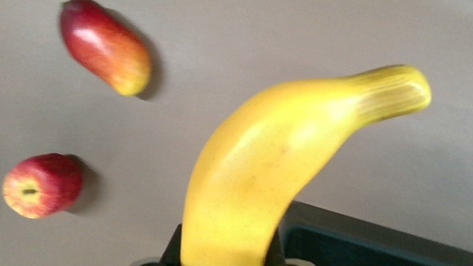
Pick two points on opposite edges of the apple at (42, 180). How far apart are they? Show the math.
Physical size ~ 6.5 cm
Edges: (33, 156), (54, 213)
Apparent size = sqrt((54 - 33)**2 + (213 - 156)**2) = 61 px
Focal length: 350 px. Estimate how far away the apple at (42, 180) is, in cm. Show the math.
Depth = focal length * physical size / apparent size = 350 * 6.5 / 61 = 37.3 cm
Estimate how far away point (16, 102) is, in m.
0.421
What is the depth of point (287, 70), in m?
0.388
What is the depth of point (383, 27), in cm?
37.4
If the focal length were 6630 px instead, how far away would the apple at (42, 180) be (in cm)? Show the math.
Depth = focal length * physical size / apparent size = 6630 * 6.5 / 61 = 706.5 cm
